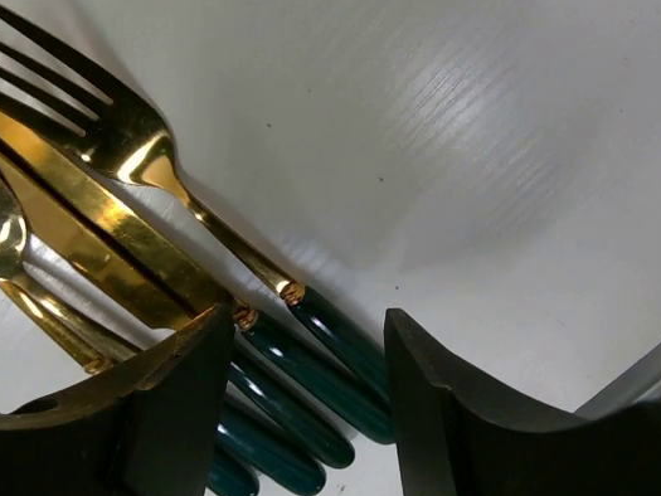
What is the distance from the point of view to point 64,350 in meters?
0.15

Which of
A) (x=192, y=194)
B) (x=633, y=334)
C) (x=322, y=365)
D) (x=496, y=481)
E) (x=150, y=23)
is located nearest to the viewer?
(x=496, y=481)

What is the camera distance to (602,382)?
20.9 cm

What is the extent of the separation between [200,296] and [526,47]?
11.8 centimetres

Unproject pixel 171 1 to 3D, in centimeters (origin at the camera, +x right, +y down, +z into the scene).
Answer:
(-3.7, -5.7, 11.5)

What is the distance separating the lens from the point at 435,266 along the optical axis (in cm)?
16.4

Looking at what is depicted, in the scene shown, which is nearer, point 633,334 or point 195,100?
point 195,100

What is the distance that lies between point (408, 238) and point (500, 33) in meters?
0.06

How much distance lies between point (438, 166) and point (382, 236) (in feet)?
0.09

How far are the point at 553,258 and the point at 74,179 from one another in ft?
0.50

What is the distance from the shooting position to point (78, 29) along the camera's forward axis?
0.11m

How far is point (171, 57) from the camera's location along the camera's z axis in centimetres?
12.0

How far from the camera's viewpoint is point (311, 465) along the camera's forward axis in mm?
189

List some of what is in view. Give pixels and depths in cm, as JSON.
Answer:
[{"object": "table", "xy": [480, 146], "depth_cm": 14.6}]

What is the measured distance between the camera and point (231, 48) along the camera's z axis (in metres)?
0.12

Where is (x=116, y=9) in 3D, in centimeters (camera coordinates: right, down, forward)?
(-4.9, -5.5, 11.3)

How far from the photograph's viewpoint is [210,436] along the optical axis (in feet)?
0.40

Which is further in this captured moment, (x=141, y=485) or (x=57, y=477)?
(x=141, y=485)
